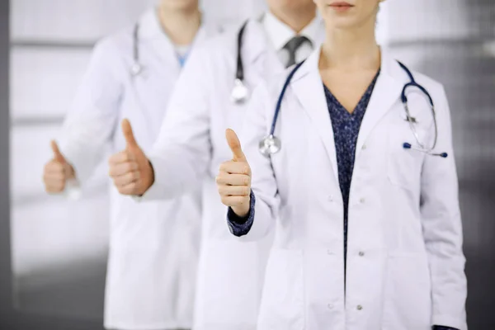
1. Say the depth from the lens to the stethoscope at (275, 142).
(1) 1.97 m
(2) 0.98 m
(1)
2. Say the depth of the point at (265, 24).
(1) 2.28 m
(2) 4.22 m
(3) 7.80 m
(1)
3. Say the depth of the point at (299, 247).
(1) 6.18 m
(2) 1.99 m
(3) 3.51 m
(2)
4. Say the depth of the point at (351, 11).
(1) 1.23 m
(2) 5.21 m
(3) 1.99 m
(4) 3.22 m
(3)
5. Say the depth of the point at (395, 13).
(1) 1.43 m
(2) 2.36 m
(2)
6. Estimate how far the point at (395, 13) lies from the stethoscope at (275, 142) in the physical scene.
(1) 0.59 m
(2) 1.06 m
(1)
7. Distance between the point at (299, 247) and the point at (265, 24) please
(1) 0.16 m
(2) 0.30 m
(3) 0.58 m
(3)
